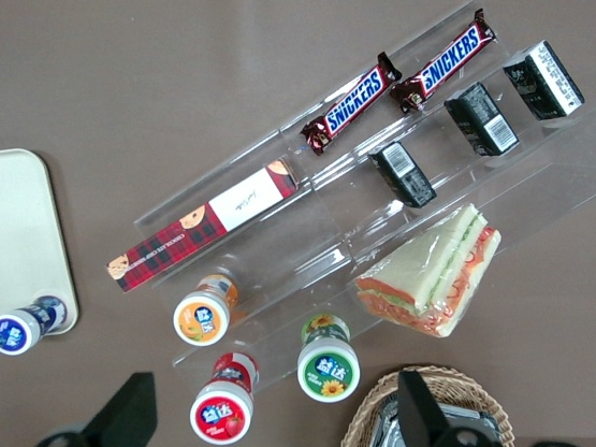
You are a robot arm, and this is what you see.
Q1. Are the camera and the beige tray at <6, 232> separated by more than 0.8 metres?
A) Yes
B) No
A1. B

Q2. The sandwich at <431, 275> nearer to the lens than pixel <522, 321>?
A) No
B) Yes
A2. B

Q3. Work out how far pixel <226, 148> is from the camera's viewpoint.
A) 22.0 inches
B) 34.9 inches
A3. A

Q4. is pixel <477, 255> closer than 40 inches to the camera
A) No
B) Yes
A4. B

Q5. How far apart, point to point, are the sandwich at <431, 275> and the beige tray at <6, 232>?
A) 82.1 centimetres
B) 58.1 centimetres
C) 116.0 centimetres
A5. B

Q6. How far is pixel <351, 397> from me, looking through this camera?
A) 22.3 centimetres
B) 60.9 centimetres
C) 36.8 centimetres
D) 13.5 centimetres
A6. B

